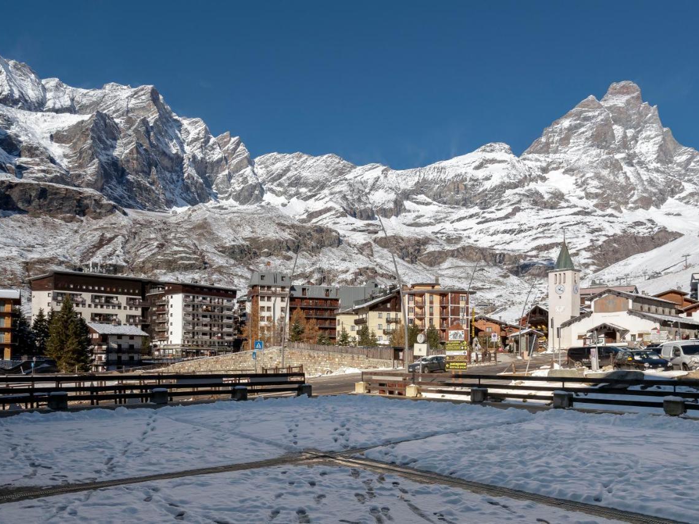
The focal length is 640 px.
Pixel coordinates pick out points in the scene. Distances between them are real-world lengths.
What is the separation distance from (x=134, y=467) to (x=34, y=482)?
80.9 inches

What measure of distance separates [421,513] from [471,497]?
148 cm

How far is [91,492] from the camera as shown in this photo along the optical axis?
468 inches

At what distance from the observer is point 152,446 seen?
649 inches

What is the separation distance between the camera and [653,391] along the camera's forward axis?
22748 mm

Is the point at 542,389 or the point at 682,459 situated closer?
the point at 682,459

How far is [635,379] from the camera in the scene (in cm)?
2728

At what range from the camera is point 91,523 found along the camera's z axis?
1009cm

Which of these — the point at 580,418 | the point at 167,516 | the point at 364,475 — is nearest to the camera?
the point at 167,516

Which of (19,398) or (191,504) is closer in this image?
(191,504)

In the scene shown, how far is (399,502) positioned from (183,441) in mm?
8069

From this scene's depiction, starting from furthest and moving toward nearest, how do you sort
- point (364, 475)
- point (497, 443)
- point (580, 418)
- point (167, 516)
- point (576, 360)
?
point (576, 360) > point (580, 418) > point (497, 443) > point (364, 475) > point (167, 516)

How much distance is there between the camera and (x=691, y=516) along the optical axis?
10522 millimetres

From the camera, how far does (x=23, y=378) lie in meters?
25.8

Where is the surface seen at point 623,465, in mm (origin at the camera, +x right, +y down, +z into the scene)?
(5984, 4446, 14054)

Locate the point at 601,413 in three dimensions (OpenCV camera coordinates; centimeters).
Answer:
(864, 521, 2207)

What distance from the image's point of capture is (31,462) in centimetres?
1434

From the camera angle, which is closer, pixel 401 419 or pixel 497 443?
pixel 497 443

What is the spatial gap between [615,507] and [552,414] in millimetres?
11502

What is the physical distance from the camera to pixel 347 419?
21.6 metres

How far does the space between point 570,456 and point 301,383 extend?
18115mm

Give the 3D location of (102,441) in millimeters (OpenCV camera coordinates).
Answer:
(-6623, 4817, 17239)

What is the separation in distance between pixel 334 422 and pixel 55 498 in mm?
10688
